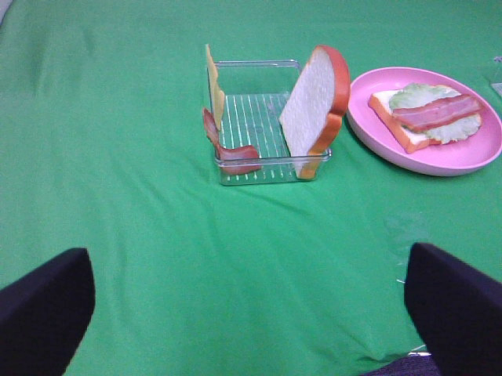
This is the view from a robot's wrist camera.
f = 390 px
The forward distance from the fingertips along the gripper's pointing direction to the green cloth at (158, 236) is 26.0 cm.
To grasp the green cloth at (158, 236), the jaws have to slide left.
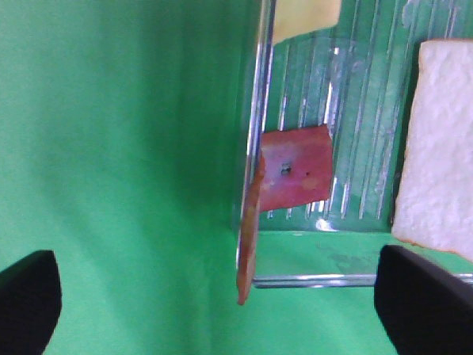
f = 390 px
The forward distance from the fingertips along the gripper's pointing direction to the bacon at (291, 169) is 9.7 cm.
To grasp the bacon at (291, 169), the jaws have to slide right.
